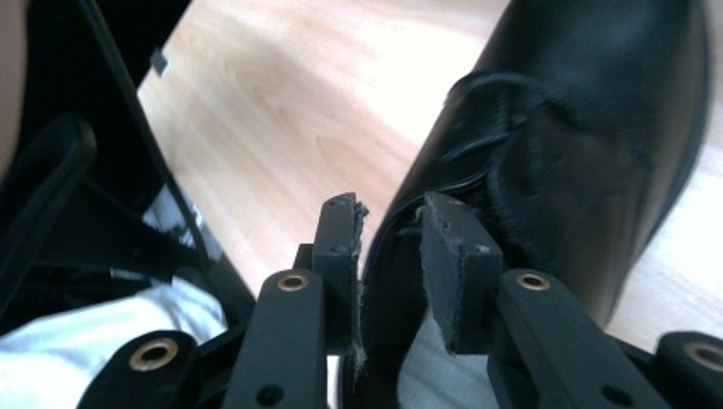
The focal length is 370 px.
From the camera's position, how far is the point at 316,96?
0.309m

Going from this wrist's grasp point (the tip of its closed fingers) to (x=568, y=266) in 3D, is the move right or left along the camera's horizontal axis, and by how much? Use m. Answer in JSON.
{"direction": "right", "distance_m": 0.045}

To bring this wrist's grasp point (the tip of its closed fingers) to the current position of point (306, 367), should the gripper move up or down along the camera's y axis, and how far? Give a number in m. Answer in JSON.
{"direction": "down", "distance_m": 0.016}

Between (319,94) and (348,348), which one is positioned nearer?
(348,348)

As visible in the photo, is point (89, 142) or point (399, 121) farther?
point (89, 142)

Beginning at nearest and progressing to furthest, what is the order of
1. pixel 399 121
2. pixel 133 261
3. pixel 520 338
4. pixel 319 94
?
pixel 520 338 → pixel 399 121 → pixel 319 94 → pixel 133 261

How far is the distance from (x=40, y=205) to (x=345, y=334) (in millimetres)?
375

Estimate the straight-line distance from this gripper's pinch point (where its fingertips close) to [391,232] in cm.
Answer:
0.5

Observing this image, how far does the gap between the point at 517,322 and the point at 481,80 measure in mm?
101

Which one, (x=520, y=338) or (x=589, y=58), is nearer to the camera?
(x=520, y=338)

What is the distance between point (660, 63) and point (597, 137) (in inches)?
1.90

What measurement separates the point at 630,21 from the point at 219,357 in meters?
0.190

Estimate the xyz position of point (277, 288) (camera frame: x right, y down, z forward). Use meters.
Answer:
(-0.016, 0.016, 0.069)

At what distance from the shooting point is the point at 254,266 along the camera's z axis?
298 millimetres

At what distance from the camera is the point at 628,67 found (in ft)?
0.479

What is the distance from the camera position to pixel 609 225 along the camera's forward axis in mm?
129

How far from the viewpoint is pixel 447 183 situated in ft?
0.358

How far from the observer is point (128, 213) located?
1.365ft

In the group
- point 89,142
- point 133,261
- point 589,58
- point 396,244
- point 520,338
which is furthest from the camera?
point 133,261

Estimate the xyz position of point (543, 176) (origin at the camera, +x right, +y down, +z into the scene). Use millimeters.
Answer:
(61, -9, 123)

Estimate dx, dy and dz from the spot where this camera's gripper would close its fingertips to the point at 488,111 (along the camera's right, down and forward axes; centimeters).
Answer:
(3.5, -3.8, 1.4)

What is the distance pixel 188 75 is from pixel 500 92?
0.401 meters

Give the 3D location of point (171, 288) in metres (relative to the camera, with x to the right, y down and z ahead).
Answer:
(-0.176, 0.079, 0.344)

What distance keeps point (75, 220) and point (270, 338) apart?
0.415 meters

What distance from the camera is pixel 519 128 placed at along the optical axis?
0.128 metres

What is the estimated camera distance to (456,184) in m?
0.105

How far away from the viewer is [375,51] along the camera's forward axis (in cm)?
28.6
